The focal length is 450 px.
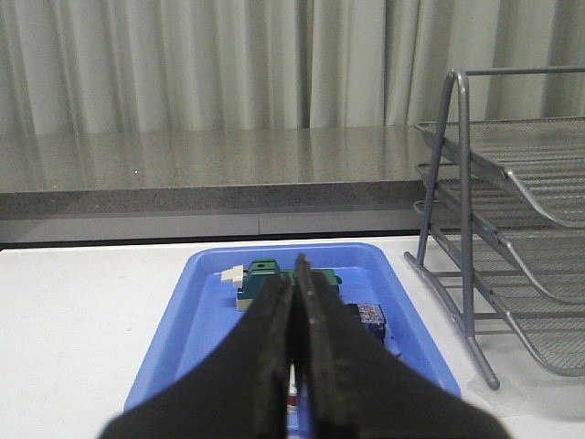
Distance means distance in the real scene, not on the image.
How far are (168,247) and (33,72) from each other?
0.81m

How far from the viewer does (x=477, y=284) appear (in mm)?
438

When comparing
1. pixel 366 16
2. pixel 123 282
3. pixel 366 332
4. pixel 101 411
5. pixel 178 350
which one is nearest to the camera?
pixel 366 332

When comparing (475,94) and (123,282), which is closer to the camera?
(123,282)

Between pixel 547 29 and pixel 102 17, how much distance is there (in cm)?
119.8

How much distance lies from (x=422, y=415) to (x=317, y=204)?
0.67 metres

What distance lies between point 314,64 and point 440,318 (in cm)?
90.0

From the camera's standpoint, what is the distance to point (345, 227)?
743 mm

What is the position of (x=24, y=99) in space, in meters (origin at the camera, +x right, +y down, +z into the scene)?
(-0.751, -0.279, 1.262)

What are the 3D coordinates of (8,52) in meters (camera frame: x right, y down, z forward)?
(-0.771, -0.397, 1.222)

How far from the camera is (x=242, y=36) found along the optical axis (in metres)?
1.21

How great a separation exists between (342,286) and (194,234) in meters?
0.29

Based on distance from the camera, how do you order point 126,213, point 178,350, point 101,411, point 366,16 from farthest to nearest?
point 366,16 > point 126,213 > point 178,350 > point 101,411

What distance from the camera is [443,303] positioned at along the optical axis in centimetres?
51.2

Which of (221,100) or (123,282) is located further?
(221,100)

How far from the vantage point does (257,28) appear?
1232 millimetres

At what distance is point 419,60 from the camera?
1.25m

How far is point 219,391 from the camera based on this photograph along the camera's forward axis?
68 mm

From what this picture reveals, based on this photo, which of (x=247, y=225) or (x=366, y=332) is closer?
(x=366, y=332)

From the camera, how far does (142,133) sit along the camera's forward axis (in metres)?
1.27

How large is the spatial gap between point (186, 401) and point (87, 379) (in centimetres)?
42.7

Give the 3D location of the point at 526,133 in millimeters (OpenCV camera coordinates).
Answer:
(333, -93, 644)

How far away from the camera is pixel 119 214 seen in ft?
2.37
